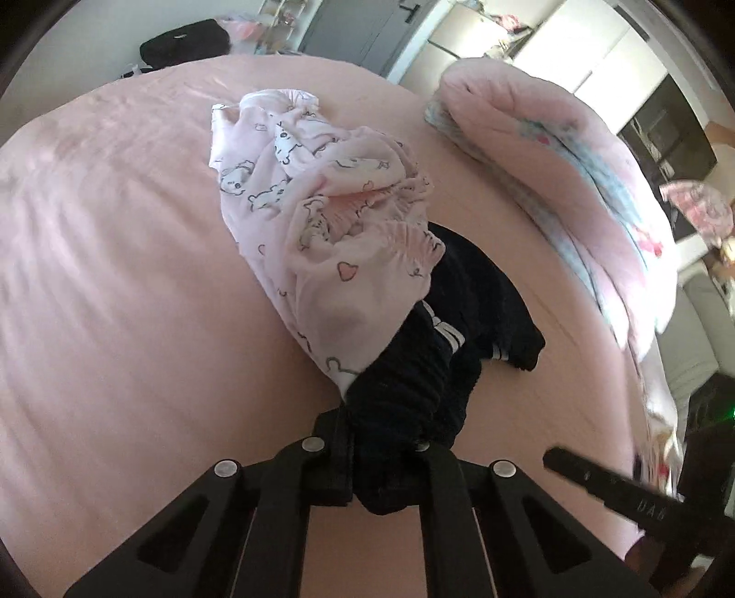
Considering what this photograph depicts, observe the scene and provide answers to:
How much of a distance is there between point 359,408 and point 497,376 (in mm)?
202

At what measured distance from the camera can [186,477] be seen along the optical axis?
10.4cm

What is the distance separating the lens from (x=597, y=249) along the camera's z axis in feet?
1.614

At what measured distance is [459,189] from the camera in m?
0.418

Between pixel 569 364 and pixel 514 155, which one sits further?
pixel 514 155

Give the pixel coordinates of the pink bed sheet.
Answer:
(115,275)

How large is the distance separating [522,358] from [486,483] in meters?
0.218

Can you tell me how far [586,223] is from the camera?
1.567 feet

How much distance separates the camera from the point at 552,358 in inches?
12.15

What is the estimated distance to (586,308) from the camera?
47.3 cm

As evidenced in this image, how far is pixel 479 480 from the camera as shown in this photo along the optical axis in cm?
6.7

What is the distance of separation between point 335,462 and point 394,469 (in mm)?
18

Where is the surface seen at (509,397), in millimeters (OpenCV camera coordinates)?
(138, 82, 238)

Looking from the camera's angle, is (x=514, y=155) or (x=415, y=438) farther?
(x=514, y=155)

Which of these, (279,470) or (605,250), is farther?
(605,250)

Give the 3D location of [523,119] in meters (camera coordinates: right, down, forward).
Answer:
(0.331, -0.402, 0.419)

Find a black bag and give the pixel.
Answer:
(183, 41)

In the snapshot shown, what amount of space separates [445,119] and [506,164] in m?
0.175

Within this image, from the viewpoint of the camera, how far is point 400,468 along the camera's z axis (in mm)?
76
